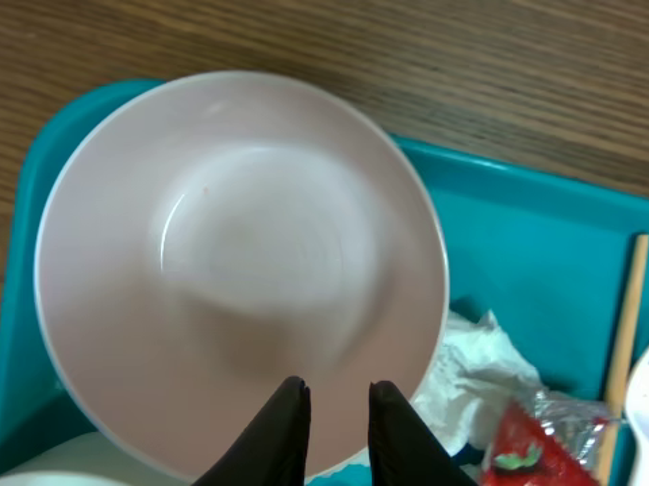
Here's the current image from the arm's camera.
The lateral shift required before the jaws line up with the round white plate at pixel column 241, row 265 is 3.7 cm to the left.
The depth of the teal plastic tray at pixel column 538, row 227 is 17.4 cm.
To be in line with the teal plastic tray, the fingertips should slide 8.0 cm to the right.
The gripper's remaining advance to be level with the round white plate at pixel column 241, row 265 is 7.6 cm.
